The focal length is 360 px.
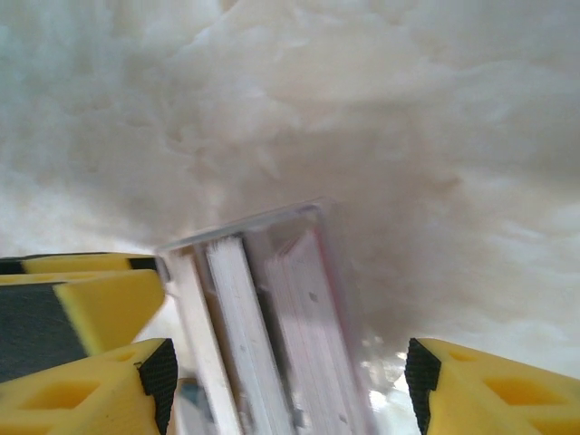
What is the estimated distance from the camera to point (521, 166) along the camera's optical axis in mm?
135

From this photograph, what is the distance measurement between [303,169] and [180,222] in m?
0.092

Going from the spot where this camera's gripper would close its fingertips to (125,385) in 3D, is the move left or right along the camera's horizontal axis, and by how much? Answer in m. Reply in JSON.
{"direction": "left", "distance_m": 0.033}

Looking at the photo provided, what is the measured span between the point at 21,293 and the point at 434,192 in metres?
0.156

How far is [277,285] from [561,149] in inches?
4.53

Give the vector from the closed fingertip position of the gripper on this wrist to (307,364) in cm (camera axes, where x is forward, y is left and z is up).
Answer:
(0.6, -0.4, -0.5)

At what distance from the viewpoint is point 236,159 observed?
19.6cm

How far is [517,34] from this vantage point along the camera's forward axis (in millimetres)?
129

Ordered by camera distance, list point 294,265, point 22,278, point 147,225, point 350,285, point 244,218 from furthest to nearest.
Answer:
1. point 147,225
2. point 244,218
3. point 350,285
4. point 22,278
5. point 294,265

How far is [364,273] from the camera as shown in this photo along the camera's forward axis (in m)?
0.172

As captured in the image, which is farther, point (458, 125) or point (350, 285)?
point (350, 285)

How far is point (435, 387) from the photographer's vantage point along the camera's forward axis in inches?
3.03

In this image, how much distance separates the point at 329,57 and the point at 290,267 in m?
0.112

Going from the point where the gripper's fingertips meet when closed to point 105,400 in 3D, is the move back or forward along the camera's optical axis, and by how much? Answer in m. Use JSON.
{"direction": "back", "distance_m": 0.031}

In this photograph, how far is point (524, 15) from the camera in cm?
12.7

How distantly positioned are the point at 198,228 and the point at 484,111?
0.161 metres

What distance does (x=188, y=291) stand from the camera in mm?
150

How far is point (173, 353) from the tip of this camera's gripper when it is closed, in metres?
0.032

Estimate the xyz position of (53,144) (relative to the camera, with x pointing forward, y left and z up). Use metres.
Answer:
(0.277, 0.186, 0.060)

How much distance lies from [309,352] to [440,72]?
120 mm

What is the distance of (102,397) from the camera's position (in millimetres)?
63

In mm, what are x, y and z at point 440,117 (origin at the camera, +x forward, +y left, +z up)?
(145, -62, 43)

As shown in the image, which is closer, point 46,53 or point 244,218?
point 244,218

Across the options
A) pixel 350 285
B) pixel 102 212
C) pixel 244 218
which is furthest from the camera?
pixel 102 212

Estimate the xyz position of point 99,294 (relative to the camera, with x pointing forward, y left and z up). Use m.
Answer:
(0.124, 0.067, -0.025)

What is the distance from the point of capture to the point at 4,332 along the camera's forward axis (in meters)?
0.111

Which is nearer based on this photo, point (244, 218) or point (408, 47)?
point (408, 47)
